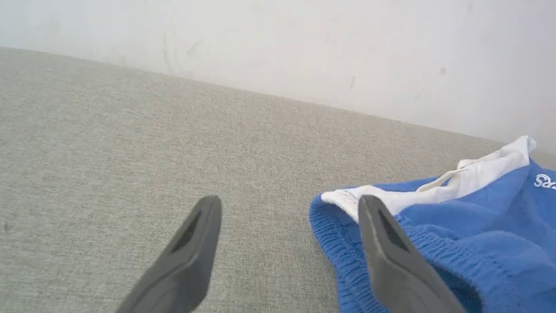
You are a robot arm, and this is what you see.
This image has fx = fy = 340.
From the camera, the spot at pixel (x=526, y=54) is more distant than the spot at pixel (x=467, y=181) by 251mm.
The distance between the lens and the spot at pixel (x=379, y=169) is 293mm.
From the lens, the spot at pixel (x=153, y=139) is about 270mm away.
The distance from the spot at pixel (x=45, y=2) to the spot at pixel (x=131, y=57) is 115mm.
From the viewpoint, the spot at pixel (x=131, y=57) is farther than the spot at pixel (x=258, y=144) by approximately 205mm.
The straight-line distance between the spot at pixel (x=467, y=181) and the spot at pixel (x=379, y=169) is 81mm.
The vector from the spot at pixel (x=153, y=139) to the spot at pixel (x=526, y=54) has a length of 520mm.
